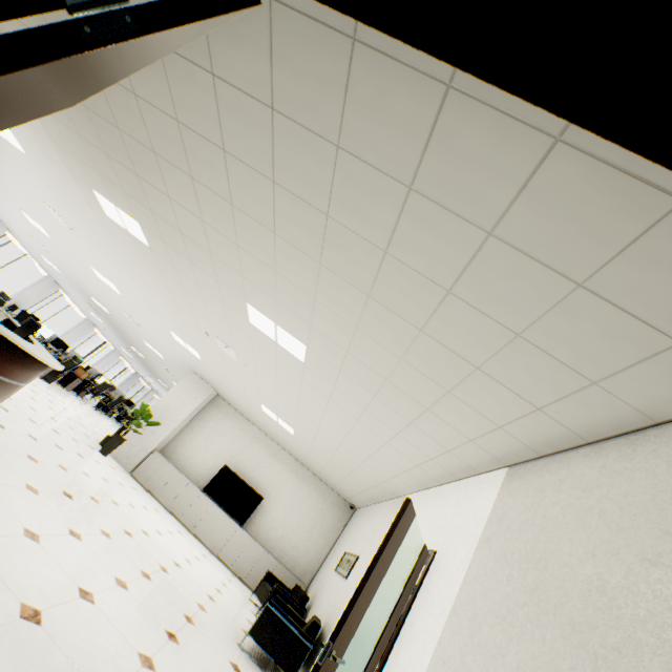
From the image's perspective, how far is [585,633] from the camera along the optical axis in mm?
1548

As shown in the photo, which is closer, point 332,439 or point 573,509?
point 573,509

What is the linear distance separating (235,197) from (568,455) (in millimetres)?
3353

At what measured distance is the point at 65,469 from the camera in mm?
5246

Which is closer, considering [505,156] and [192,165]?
[505,156]

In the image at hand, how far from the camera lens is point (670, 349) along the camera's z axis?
161cm

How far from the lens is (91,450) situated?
25.5 feet

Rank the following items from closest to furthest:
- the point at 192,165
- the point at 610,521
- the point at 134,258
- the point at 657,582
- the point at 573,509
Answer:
the point at 657,582 → the point at 610,521 → the point at 573,509 → the point at 192,165 → the point at 134,258

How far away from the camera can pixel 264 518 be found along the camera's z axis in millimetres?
9109

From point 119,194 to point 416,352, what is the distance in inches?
172

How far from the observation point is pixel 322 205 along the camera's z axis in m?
2.35

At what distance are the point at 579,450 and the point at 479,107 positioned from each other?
92.5 inches

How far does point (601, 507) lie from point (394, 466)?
3455 millimetres

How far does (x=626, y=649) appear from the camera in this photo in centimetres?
136

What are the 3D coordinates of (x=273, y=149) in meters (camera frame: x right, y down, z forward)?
(-0.42, -1.26, 2.28)

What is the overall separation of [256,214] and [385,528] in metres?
5.25

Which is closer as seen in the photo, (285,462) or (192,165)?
(192,165)

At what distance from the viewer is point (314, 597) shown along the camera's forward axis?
23.2 ft

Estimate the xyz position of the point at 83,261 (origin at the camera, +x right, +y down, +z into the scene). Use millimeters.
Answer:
(-6858, -2010, 9125)

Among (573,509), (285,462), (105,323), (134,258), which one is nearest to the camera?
(573,509)

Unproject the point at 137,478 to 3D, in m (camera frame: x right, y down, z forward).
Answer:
(-5.15, 3.68, 8.70)

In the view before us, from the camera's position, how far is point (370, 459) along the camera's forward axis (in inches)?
222

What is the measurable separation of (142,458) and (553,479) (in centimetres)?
973
